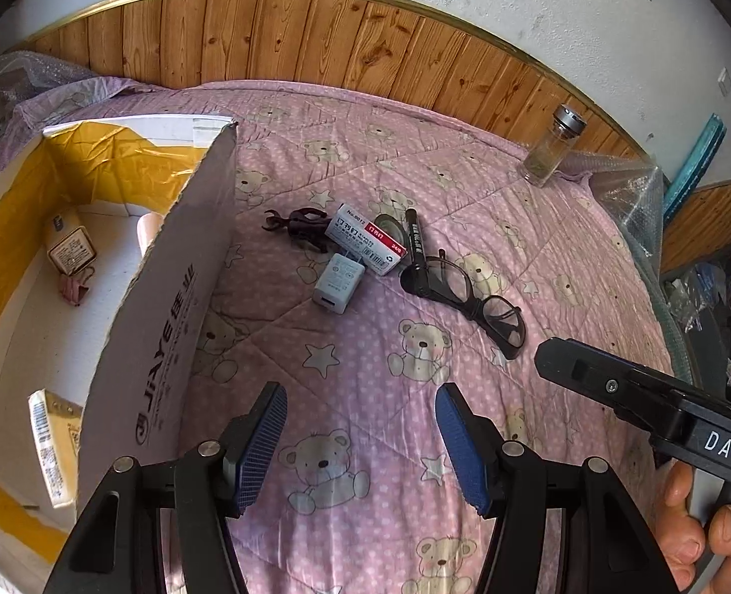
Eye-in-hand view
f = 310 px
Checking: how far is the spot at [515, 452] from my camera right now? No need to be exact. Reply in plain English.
The spot at [515, 452] appears at a camera distance of 7 centimeters.

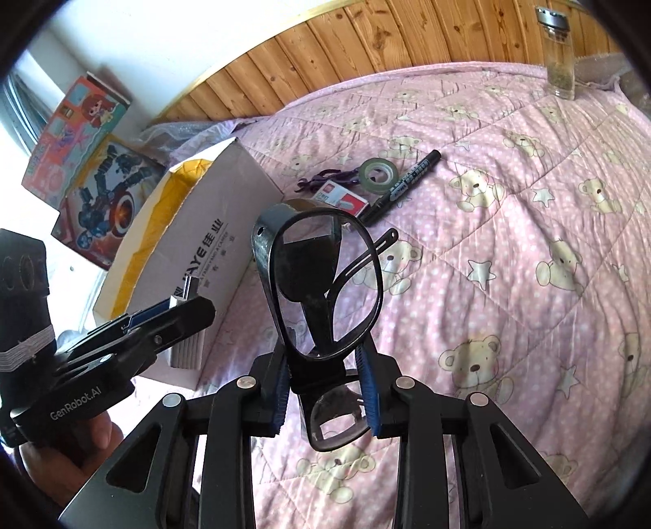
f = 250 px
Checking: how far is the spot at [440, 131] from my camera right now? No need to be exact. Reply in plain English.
The spot at [440, 131] appears at a camera distance of 28 centimeters.

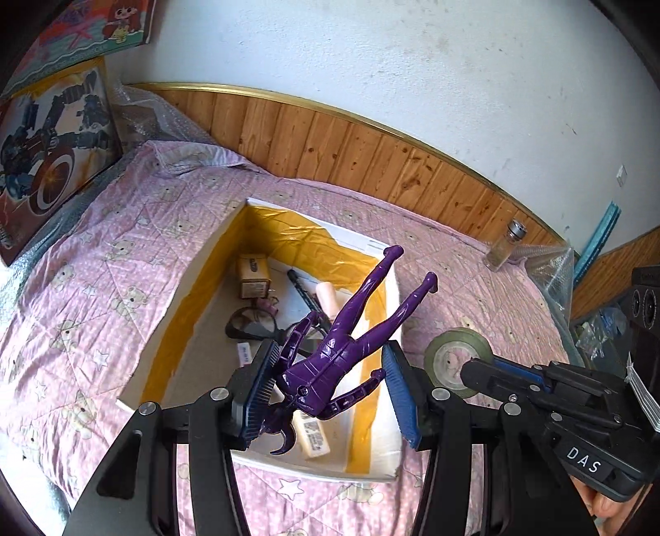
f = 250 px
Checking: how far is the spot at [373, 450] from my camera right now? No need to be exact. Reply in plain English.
The spot at [373, 450] appears at a camera distance of 20 centimeters.

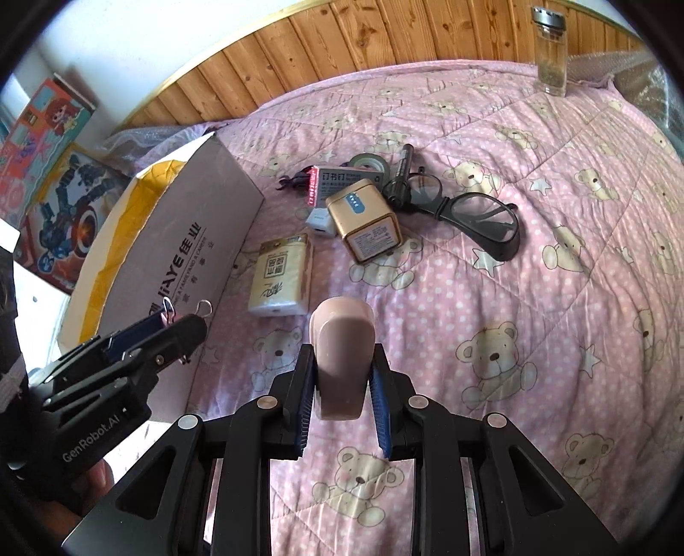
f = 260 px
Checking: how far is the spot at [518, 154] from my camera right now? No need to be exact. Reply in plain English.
The spot at [518, 154] appears at a camera distance of 23 centimeters.

